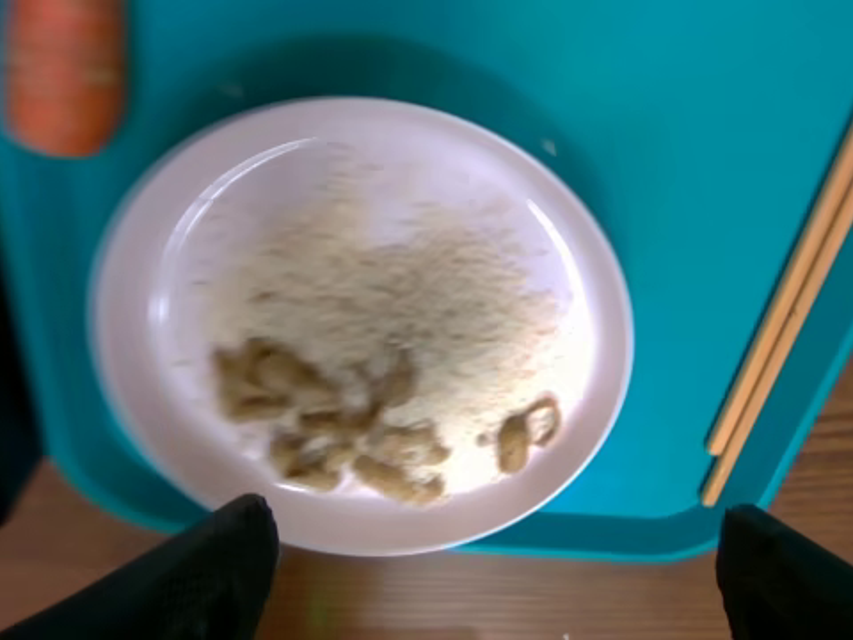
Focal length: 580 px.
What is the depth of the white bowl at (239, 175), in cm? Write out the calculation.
True size ≈ 18.6 cm
Edges: (117, 217), (606, 434)
Apparent size = √((606 − 117)² + (434 − 217)²) = 535 px
Depth = focal length × true size ÷ apparent size = 580 × 18.6 ÷ 535 = 20.2 cm
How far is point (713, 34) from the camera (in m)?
0.182
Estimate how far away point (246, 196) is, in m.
0.191
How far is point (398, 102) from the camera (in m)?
0.177
